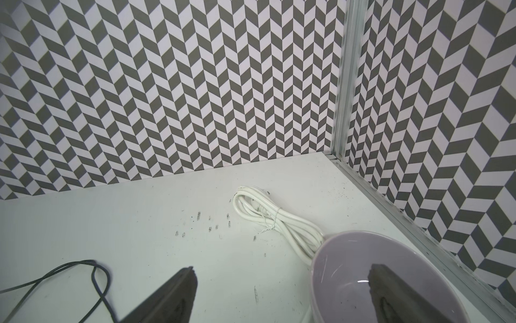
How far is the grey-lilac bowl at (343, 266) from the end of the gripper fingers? roughly 13.2 cm
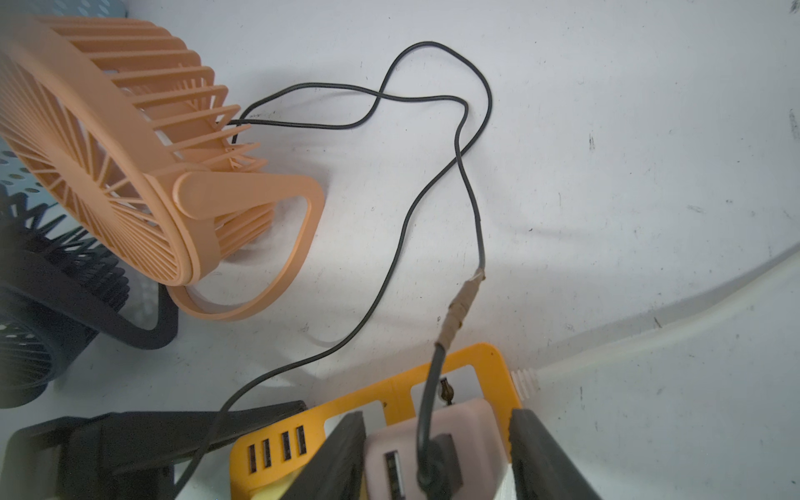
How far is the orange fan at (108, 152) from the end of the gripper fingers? roughly 16.2 cm
